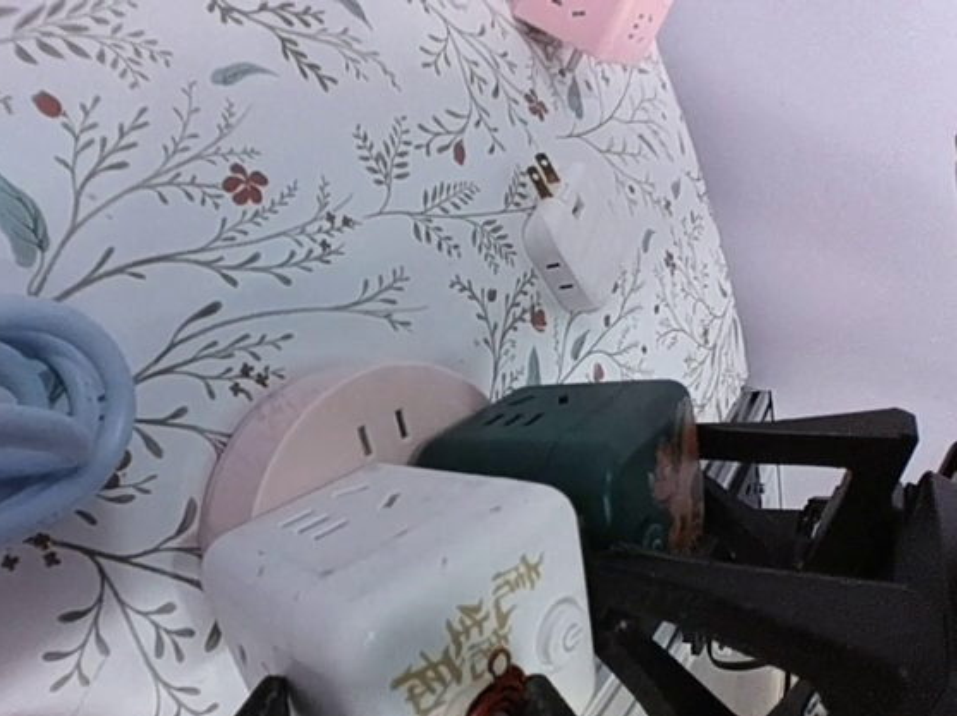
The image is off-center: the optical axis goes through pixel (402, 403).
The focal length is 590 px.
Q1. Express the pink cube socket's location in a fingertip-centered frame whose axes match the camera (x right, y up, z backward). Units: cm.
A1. (10.2, 23.5, -14.1)

